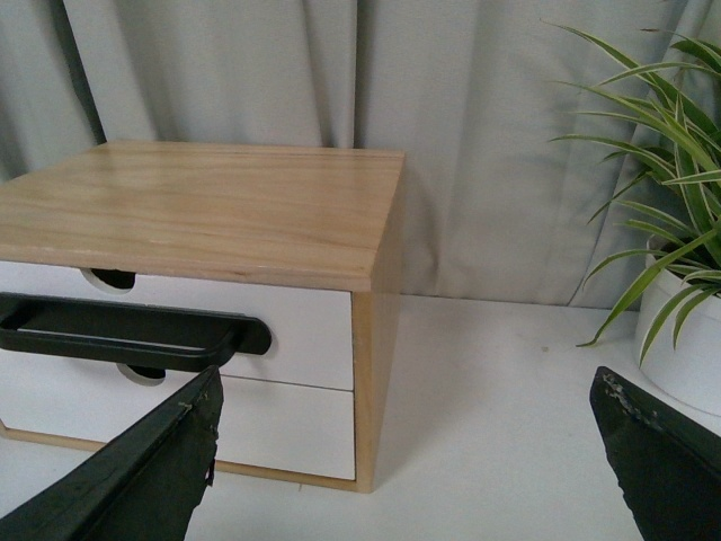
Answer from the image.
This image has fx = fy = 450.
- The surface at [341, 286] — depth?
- 0.259 m
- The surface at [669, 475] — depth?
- 0.076 m
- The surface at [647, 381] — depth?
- 0.476 m
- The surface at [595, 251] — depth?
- 0.535 m
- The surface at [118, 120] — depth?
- 0.526 m
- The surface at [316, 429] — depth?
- 0.331 m
